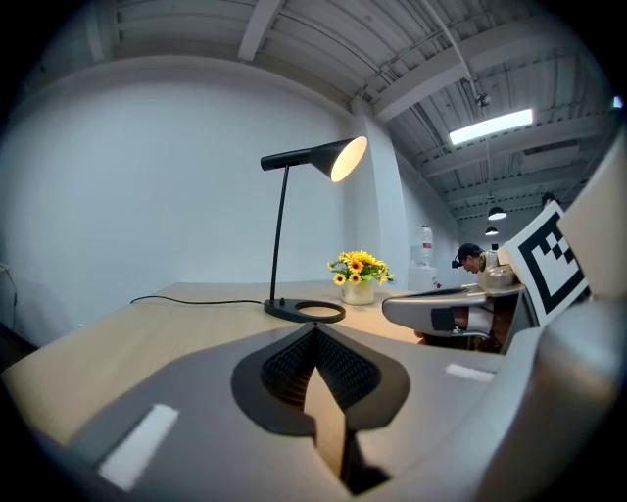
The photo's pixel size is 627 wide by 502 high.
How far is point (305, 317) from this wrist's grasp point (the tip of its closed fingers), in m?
0.211

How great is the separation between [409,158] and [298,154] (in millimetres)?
3194

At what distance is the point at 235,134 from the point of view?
80.1cm

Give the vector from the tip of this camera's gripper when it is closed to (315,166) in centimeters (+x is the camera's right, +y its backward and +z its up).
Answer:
(-0.1, -28.0, 29.2)

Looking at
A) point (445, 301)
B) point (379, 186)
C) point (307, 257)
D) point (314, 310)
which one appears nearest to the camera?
point (445, 301)

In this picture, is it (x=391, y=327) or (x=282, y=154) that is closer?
(x=391, y=327)

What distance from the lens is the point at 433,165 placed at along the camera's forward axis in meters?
2.537

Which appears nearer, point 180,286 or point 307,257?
point 180,286

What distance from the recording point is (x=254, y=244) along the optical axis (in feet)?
2.753

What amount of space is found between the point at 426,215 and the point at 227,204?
136.15 inches

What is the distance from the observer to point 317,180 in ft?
3.715

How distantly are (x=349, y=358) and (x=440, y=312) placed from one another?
0.295 feet

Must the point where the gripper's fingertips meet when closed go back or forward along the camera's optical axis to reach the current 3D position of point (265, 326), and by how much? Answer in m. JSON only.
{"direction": "forward", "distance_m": 0.155}

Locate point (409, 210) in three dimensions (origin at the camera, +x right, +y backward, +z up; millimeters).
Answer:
(1583, -2162, 652)

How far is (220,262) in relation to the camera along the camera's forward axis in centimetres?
73.6

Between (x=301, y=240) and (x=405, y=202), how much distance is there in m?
2.042

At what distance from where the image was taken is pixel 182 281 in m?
0.625

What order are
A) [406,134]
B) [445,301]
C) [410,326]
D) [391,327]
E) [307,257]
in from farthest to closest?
[406,134] > [307,257] > [391,327] > [410,326] > [445,301]

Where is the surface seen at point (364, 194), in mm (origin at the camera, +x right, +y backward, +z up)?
(471, -1270, 505)

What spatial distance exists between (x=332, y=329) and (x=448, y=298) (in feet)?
0.322

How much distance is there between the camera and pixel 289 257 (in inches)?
37.49

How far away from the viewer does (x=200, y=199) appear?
694mm

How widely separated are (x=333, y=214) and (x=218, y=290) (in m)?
0.975

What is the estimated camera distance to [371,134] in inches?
51.52

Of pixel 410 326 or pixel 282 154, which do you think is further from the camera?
pixel 282 154

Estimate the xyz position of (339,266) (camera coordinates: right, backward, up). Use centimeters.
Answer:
(8.7, -49.0, -5.6)

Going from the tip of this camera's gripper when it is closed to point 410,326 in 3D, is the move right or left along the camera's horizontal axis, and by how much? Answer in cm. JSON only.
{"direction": "right", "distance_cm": 8.3}
